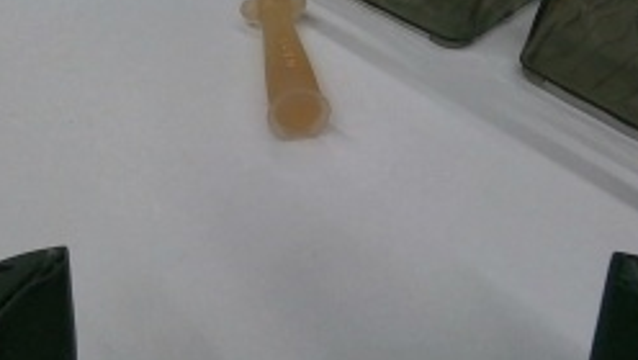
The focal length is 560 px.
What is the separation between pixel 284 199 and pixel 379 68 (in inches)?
3.05

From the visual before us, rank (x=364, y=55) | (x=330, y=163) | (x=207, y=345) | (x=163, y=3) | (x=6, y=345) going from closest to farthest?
(x=6, y=345)
(x=207, y=345)
(x=330, y=163)
(x=364, y=55)
(x=163, y=3)

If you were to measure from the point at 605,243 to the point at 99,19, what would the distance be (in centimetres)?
21.4

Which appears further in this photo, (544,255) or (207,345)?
(544,255)

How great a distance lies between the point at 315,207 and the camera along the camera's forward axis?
0.172 m

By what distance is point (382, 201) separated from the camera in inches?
6.88

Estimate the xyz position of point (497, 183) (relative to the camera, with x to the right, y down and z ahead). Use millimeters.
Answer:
(56, 2, 182)

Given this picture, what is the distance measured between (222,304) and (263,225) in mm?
30

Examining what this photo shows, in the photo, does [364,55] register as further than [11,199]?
Yes

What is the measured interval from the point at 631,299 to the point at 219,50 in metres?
0.183

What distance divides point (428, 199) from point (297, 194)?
0.041 m

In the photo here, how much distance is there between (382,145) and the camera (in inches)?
7.60

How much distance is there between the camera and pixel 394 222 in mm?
169

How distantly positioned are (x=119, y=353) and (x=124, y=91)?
11.0 cm

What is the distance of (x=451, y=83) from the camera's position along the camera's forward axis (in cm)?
21.8

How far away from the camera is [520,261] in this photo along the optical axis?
6.36 inches

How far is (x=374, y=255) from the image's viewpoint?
0.524 feet

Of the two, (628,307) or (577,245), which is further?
(577,245)

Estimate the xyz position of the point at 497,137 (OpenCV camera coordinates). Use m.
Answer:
(0.060, -0.014, 0.198)

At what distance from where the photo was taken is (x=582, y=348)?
14.3 centimetres

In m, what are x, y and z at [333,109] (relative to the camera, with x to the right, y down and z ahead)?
(0.005, -0.025, 0.205)

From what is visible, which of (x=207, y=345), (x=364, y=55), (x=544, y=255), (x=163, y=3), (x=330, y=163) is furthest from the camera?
(x=163, y=3)

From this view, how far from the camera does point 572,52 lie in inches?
8.02
